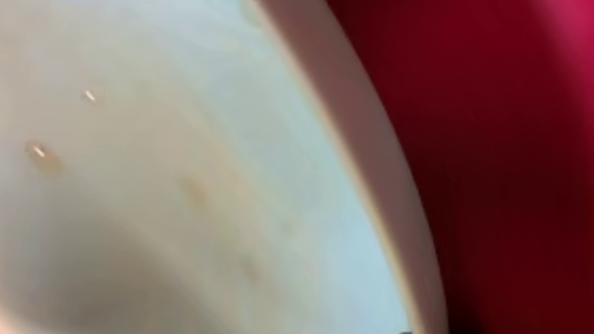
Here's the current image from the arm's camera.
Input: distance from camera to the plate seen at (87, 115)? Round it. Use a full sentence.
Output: The photo places the plate seen at (87, 115) at a depth of 12 cm.
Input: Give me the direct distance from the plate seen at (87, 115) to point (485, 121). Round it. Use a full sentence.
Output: The direct distance between the plate seen at (87, 115) and point (485, 121) works out to 7 cm.
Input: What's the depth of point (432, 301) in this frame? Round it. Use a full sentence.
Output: From the viewpoint of this photo, point (432, 301) is 8 cm away.
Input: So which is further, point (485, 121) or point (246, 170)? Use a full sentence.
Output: Comparing how far point (485, 121) and point (246, 170) are from the camera, the farther is point (246, 170).
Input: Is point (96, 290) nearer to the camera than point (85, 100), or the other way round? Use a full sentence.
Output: Of point (85, 100) and point (96, 290), the camera is closer to point (85, 100).
